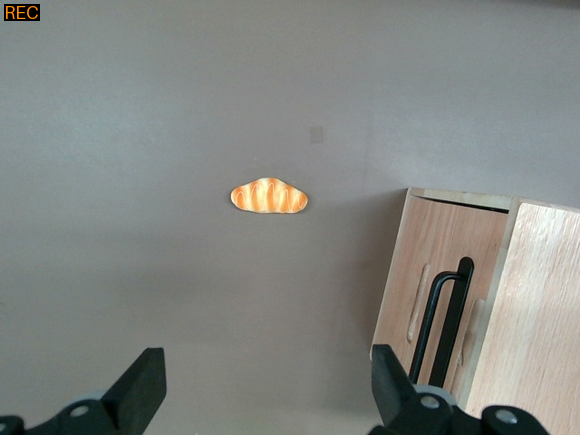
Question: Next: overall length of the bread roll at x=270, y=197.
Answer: I'd say 13.4 cm.

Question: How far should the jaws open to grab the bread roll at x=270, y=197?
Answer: Probably around 6.2 cm.

